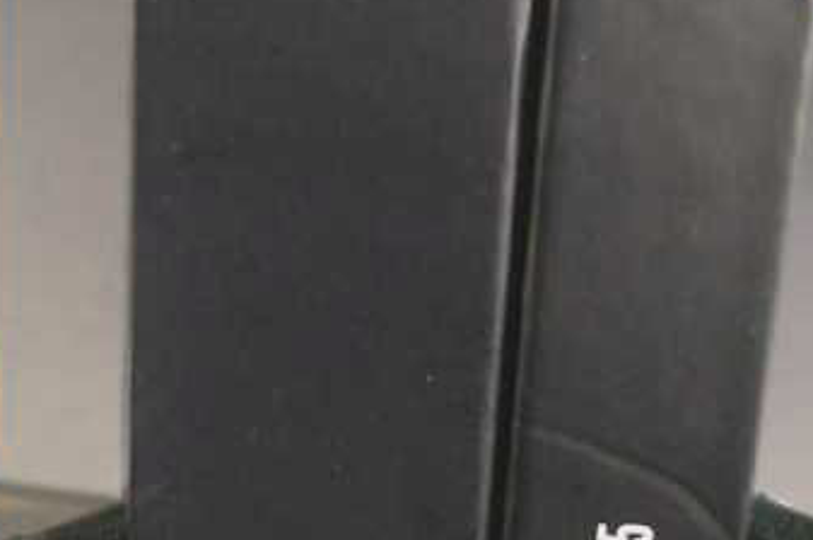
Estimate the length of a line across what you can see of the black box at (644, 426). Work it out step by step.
Real size ≈ 1.8 cm
Edges: (516, 416), (754, 436)
Size in the image = sqrt((754 - 516)^2 + (436 - 416)^2) = 239 px
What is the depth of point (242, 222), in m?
0.112
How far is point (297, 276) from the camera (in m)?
0.113
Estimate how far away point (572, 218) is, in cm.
11.2
